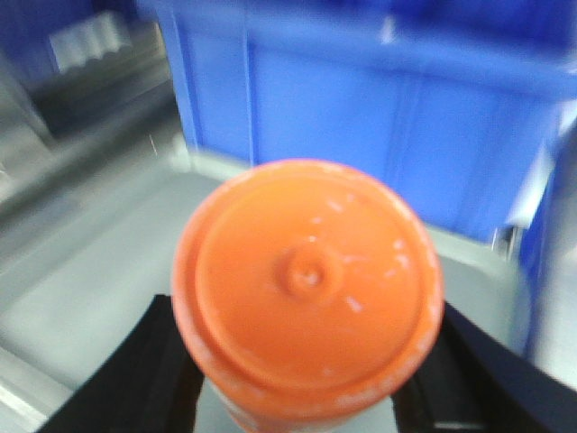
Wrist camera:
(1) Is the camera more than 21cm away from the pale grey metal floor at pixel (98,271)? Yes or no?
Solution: Yes.
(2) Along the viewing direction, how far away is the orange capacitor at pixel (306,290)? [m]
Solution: 0.082
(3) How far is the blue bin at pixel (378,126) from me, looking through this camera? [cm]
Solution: 35.7
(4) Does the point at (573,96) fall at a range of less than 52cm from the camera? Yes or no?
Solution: Yes.
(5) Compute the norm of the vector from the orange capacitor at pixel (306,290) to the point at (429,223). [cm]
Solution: 33.4
